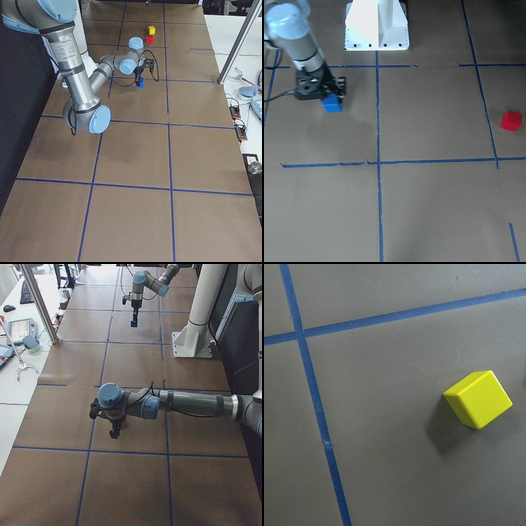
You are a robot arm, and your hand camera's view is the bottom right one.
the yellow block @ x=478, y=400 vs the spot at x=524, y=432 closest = The yellow block @ x=478, y=400.
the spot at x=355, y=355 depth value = 31cm.
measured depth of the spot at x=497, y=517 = 34cm.
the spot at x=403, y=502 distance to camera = 32cm.
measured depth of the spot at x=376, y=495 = 32cm.
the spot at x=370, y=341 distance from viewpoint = 31cm.
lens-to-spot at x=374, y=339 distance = 31cm.
